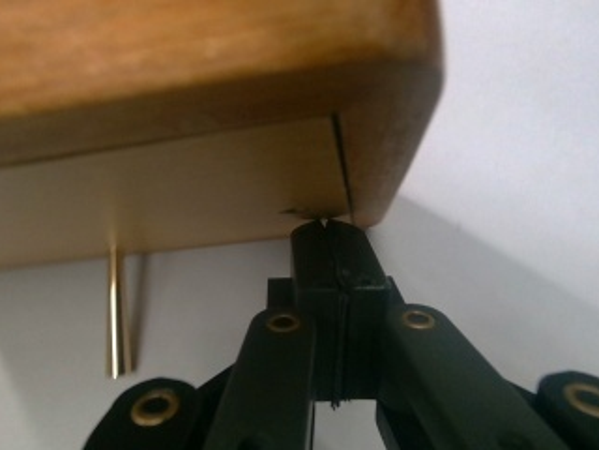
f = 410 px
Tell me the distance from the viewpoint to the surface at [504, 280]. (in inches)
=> 5.1 inches
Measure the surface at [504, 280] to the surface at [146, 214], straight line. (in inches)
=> 4.3 inches
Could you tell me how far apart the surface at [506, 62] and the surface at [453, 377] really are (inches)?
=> 6.4 inches
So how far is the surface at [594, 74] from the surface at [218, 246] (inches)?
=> 6.4 inches
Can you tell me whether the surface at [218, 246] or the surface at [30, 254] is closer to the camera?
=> The surface at [30, 254]
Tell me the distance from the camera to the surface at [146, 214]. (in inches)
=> 3.2 inches
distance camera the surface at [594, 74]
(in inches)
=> 6.5 inches
